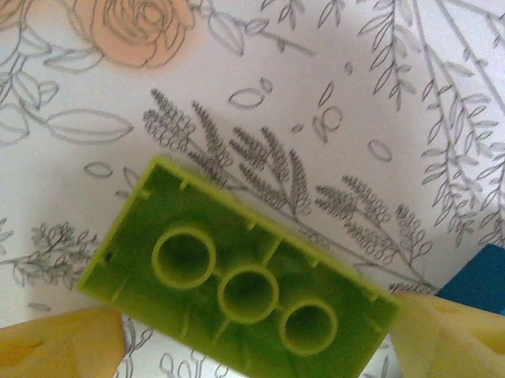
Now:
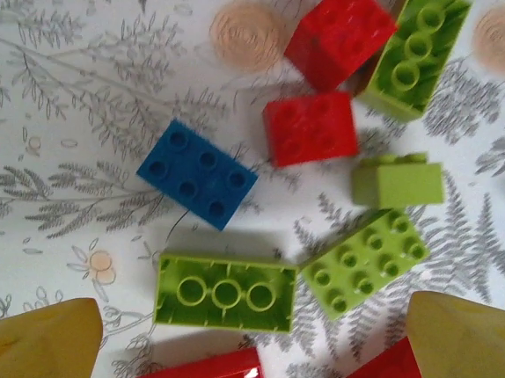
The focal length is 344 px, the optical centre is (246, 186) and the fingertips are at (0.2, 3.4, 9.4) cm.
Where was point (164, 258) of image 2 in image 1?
out of view
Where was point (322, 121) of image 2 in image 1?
out of view
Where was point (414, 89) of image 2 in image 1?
out of view
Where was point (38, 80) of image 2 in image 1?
[398, 20]
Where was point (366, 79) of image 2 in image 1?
out of view
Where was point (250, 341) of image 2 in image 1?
out of view
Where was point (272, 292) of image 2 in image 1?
out of view
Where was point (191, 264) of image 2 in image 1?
out of view
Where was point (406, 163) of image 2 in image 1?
out of view
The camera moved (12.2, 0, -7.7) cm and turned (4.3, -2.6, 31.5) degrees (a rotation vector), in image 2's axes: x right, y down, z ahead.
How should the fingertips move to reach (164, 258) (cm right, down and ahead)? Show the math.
Same point in image 1: out of view, so can't triangulate
Depth by eye ≈ 15.3 cm
Right of the camera = (x − centre x) × depth / focal length = (164 − 246) × 15.3 / 344 = -3.6 cm
Down from the camera = (y − centre y) × depth / focal length = (258 − 186) × 15.3 / 344 = 3.2 cm
Offset = (right, down, depth) − fingertips = (-3.6, 3.2, 15.3) − (0.2, 3.4, 9.4) = (-3.8, -0.2, 5.9) cm
Would closing now pinch that exact spot? no
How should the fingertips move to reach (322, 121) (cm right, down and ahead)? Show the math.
Same point in image 1: out of view, so can't triangulate
Depth by eye ≈ 16.3 cm
Right of the camera = (x − centre x) × depth / focal length = (322 − 246) × 16.3 / 344 = 3.6 cm
Down from the camera = (y − centre y) × depth / focal length = (121 − 186) × 16.3 / 344 = -3.1 cm
Offset = (right, down, depth) − fingertips = (3.6, -3.1, 16.3) − (0.2, 3.4, 9.4) = (3.4, -6.5, 6.9) cm
Would closing now pinch that exact spot? no
